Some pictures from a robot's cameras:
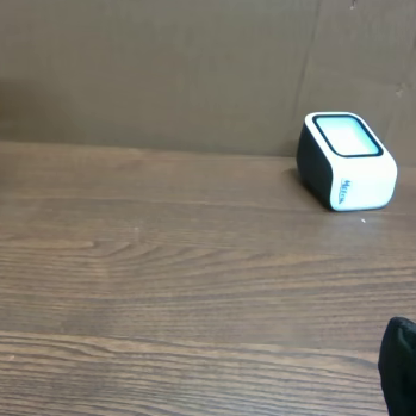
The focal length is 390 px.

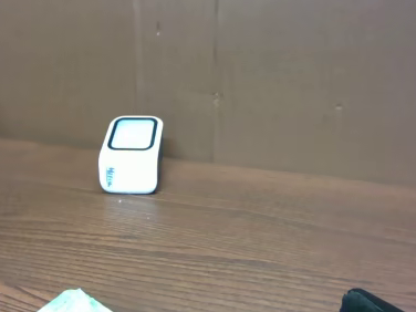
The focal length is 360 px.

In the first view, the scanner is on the right.
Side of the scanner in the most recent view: left.
